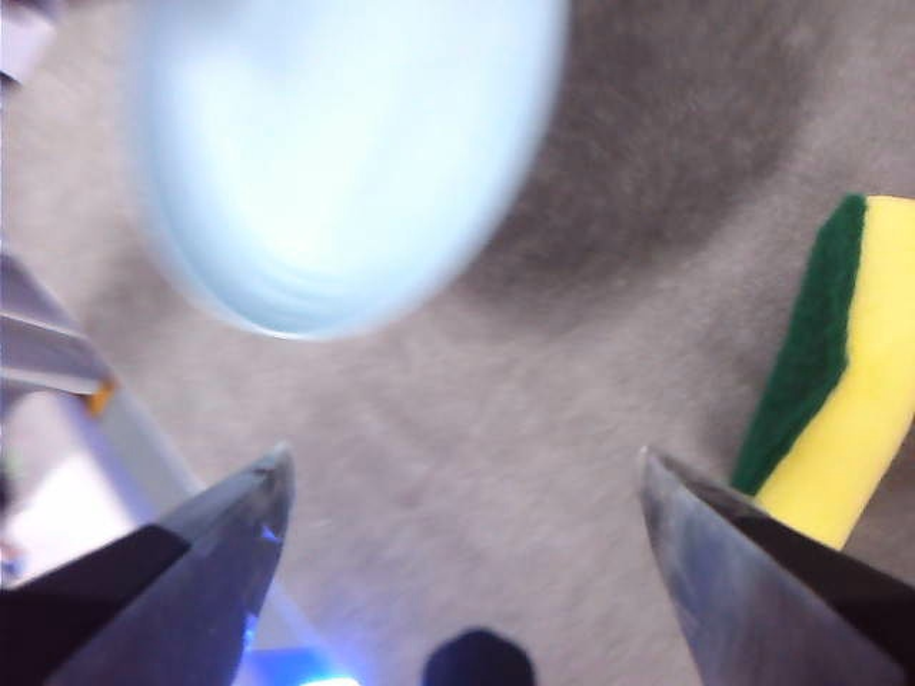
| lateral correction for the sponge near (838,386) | right |
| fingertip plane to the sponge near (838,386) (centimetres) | 4.7 |
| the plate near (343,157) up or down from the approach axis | up |
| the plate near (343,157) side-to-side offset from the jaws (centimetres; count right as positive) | -4.6 |
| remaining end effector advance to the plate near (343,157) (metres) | 0.132 |
